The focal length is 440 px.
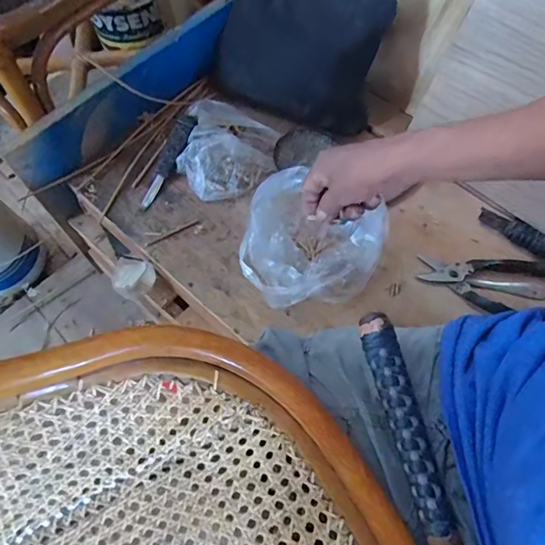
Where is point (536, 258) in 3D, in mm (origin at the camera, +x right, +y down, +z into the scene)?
(332, -17, 552)

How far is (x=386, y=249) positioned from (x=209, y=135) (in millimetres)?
274

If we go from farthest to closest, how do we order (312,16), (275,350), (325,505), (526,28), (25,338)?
(25,338)
(312,16)
(526,28)
(275,350)
(325,505)

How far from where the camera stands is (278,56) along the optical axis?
0.573 metres

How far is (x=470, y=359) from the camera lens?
14.80 inches

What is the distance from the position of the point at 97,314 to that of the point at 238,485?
1.888 feet

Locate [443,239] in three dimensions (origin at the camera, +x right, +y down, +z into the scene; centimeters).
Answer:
(22.3, -4.3, 57.4)

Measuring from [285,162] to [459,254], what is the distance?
25.8cm

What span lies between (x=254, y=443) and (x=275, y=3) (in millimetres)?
514

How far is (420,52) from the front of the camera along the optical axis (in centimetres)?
57.7

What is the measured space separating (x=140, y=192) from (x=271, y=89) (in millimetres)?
226

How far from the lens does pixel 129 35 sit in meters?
0.853

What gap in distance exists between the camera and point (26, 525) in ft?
1.208

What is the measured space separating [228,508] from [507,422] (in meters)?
0.222

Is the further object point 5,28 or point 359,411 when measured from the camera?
point 5,28

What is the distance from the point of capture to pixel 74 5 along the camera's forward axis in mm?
626

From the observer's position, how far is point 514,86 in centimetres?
50.8

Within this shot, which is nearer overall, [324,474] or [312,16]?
[324,474]

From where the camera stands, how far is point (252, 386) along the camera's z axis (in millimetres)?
366

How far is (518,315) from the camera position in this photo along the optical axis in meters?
0.409

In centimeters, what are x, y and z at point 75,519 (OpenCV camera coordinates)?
(-16.3, 20.5, 36.5)

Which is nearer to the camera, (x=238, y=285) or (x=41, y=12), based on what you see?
(x=238, y=285)

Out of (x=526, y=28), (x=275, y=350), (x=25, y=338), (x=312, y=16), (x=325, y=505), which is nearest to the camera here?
(x=325, y=505)
